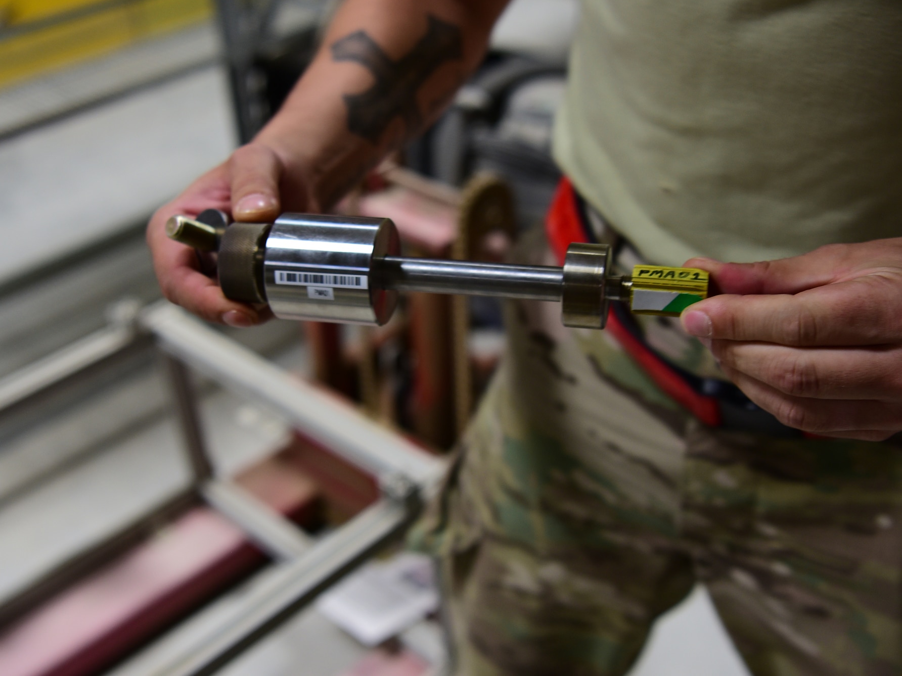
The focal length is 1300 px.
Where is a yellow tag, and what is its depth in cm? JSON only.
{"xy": [666, 289], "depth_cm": 60.5}
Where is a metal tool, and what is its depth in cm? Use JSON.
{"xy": [380, 271], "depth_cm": 64.5}
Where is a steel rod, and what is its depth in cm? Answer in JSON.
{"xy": [469, 278], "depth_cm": 63.6}
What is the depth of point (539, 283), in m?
0.63
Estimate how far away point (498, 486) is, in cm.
85.5
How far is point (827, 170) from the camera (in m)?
0.66
